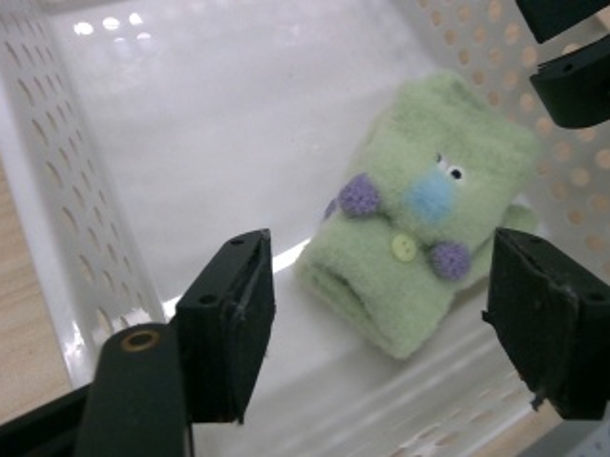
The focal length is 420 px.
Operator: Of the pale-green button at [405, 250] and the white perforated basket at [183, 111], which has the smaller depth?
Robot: The pale-green button, it seems.
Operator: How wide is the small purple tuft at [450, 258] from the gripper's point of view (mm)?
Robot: Just about 15 mm.
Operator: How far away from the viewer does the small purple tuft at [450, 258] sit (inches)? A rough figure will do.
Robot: Estimated at 6 in.
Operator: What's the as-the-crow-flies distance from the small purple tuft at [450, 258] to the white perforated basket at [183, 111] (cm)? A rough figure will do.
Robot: About 15 cm.
